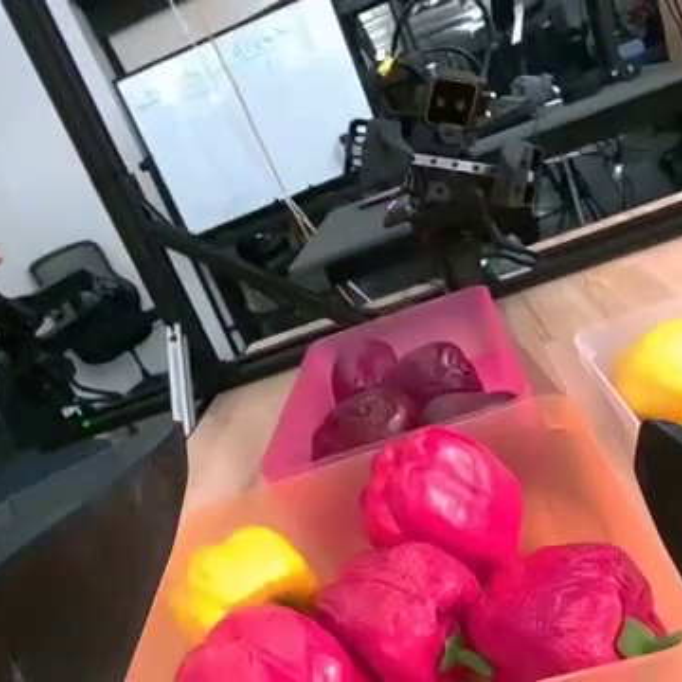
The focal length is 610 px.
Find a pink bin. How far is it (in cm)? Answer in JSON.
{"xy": [457, 319], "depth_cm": 57.8}
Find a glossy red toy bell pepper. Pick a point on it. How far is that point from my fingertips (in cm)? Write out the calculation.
Where the fingertips would meet: pixel (424, 449), depth ≈ 10.9 cm
Glossy red toy bell pepper: pixel (563, 618), depth ≈ 22.8 cm
Ahead = object depth - fingertip depth = 22.8 - 10.9 = 11.9 cm
Right of the fingertips ≈ 6.4 cm
Down from the fingertips ≈ 8.4 cm
Straight-line distance = √(ahead² + right² + down²) = √(11.9² + 6.4² + 8.4²) = 15.9 cm
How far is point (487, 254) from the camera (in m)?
0.802
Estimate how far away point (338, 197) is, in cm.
335.7
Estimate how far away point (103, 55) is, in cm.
324.2
